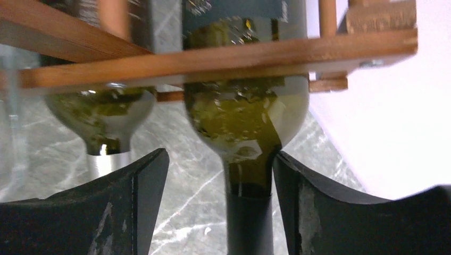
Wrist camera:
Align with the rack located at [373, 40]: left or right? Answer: right
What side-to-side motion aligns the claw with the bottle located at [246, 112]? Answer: 1.4 cm right
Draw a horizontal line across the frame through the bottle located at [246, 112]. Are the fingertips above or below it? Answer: below
